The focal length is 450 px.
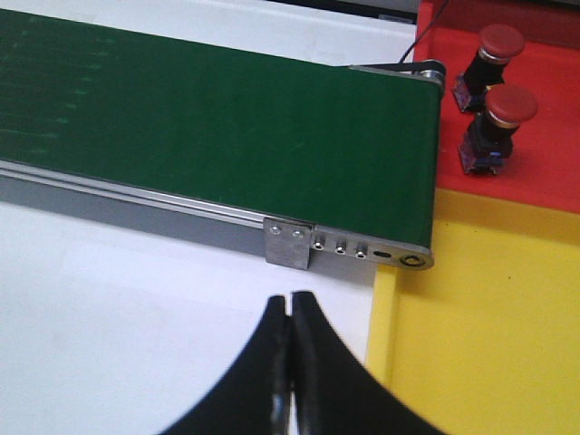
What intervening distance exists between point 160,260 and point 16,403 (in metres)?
0.13

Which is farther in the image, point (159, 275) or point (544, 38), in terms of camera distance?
point (544, 38)

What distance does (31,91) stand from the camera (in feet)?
1.15

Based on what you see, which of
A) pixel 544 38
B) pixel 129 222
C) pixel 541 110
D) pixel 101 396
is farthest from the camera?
pixel 544 38

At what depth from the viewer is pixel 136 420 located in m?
0.30

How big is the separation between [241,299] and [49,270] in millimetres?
152

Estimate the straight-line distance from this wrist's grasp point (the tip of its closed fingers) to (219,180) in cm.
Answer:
20.6

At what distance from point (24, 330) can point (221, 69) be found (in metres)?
0.25

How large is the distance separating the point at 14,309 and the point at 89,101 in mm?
165

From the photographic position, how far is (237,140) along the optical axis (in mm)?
329

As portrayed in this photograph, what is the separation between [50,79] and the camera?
0.36 m

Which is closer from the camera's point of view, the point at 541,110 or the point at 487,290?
the point at 487,290

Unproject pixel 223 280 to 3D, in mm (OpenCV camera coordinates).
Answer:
(-50, 57, 348)

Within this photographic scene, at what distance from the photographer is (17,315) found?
0.33m

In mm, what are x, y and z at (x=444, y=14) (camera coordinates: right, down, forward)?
(171, -210, 489)

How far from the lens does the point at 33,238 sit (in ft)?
1.19

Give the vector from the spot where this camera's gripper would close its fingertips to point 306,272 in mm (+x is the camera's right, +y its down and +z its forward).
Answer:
(13, 20, 236)

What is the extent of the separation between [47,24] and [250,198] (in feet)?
0.82

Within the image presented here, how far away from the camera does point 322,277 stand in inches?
13.79

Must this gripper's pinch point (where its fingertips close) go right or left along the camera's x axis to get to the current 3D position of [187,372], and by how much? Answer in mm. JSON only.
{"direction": "left", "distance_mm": 72}

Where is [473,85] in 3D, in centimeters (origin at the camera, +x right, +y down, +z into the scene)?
(17.3, -11.3, 41.7)

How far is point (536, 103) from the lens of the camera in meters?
0.34

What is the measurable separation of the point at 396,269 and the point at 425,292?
0.04m

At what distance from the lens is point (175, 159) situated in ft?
1.04

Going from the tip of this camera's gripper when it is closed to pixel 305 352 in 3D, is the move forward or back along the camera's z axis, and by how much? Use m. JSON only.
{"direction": "back", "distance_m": 0.032}

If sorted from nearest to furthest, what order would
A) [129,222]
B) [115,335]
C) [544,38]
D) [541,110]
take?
[115,335] → [129,222] → [541,110] → [544,38]
